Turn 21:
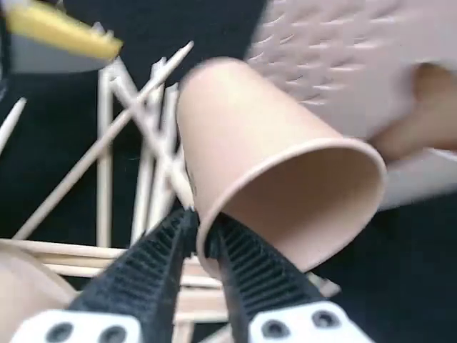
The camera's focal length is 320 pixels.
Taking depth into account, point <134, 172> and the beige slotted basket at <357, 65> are 14 cm apart.
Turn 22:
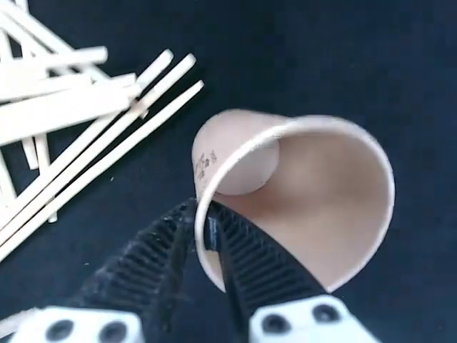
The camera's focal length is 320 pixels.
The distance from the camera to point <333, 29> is 21 cm.
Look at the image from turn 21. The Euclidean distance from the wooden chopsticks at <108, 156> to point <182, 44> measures 10 cm.
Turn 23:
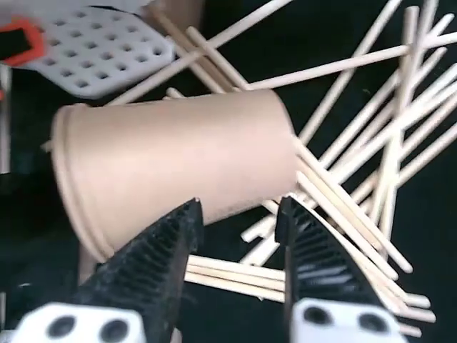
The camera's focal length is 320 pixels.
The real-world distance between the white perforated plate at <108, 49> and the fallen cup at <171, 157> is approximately 7 cm.
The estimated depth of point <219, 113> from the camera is 14 cm.
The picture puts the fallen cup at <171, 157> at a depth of 13 cm.
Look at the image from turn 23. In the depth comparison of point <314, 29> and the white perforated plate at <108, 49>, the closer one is the white perforated plate at <108, 49>.
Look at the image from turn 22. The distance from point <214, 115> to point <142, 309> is 13 cm.
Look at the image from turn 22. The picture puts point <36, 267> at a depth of 19 cm.
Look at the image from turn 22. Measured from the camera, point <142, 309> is 8 cm away.
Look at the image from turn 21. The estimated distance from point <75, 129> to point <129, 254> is 14 cm.
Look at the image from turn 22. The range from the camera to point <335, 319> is 8 cm.
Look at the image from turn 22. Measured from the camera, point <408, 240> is 24 cm away.
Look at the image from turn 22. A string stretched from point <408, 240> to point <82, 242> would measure 22 cm.
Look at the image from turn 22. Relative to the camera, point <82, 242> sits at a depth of 19 cm.
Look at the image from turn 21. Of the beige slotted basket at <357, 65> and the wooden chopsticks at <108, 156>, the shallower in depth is the beige slotted basket.
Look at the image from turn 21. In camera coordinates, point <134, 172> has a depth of 21 cm.
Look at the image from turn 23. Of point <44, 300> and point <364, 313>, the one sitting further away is point <44, 300>.
